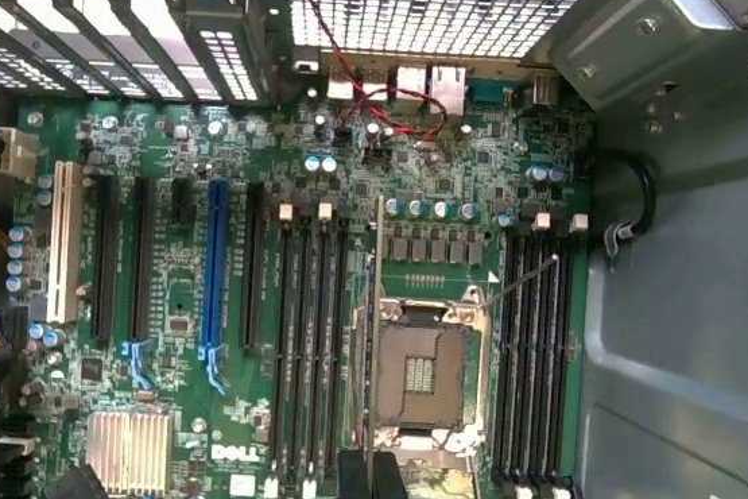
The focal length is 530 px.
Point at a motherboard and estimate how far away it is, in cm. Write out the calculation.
Position in the image: (264, 293)
Edge pixels: (30, 343), (580, 338)
Apparent size = √((580 - 30)² + (343 - 338)²) = 550 px
Real size ≈ 30.1 cm
Depth = focal length × real size / apparent size = 530 × 30.1 / 550 = 29.0 cm
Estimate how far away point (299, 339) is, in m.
0.294
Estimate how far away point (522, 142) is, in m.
0.294
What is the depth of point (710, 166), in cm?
20.5
